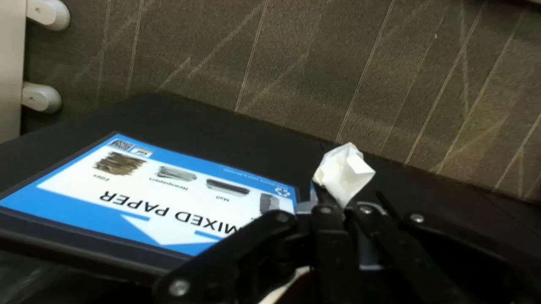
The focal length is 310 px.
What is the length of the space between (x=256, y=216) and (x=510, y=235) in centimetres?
53.7

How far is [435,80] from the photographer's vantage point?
2.822 ft

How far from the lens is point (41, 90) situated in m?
0.826

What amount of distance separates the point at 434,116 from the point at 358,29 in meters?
0.336

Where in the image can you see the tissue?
(346, 174)

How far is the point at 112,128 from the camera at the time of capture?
1.524 ft

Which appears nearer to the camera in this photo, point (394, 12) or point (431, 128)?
point (394, 12)

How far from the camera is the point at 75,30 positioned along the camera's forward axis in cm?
82.3

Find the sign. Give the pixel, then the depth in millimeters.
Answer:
[165,192], 345 millimeters

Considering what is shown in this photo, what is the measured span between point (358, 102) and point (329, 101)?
83 millimetres

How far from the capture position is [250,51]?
32.83 inches

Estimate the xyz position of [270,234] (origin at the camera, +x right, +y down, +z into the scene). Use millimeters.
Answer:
(-1, 28, 109)

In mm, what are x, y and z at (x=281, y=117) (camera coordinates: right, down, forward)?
(28, -106, 891)

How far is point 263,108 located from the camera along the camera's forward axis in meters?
0.883

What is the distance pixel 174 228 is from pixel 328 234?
0.738 ft

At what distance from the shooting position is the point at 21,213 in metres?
0.252

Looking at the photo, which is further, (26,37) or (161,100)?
(26,37)

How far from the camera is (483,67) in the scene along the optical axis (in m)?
0.849

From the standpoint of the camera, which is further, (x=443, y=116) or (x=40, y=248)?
(x=443, y=116)
